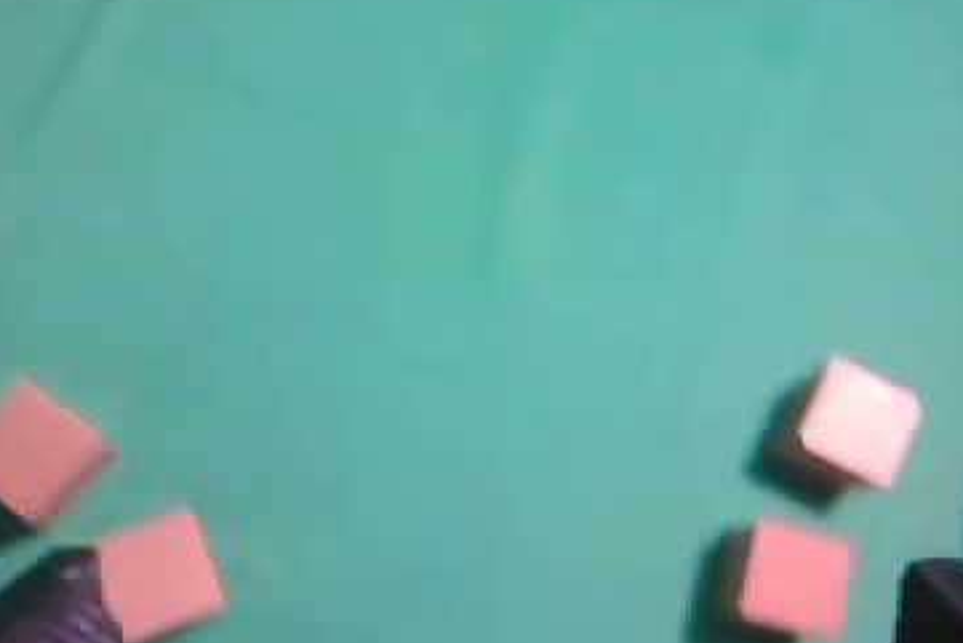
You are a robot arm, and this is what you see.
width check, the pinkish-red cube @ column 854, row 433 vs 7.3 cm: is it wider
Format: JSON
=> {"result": false}
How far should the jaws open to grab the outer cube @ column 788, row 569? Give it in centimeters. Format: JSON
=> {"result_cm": 3.3}
